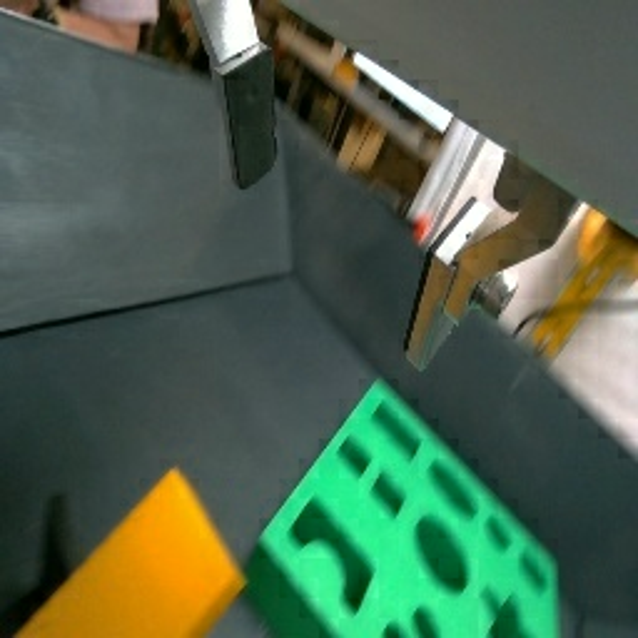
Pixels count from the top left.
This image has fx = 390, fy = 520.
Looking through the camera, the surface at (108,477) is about 11.5 in away.
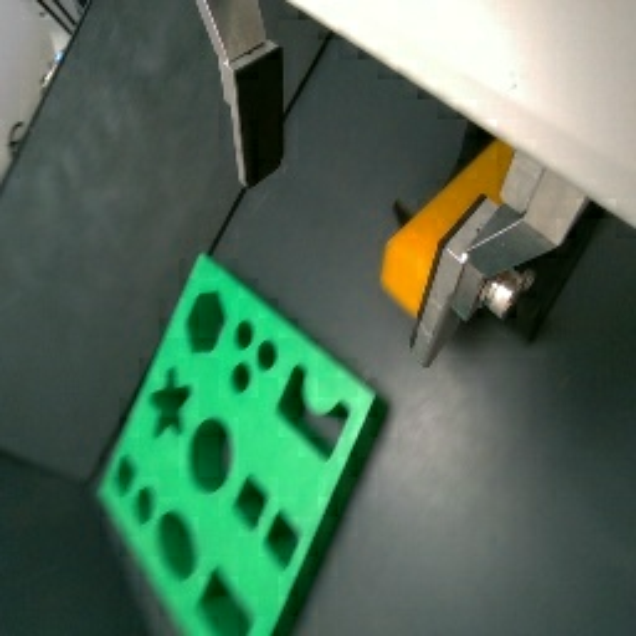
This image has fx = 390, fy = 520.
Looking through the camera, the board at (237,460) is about 14.1 in away.
